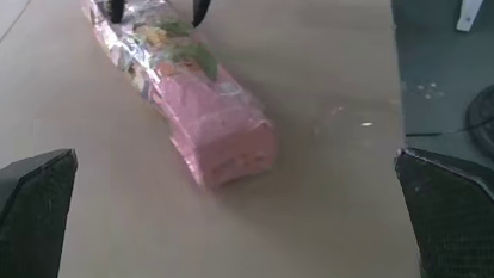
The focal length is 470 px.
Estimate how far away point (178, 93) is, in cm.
32.0
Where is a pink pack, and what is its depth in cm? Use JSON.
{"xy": [222, 133], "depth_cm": 29.5}
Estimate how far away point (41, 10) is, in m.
0.495
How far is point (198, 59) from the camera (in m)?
0.343
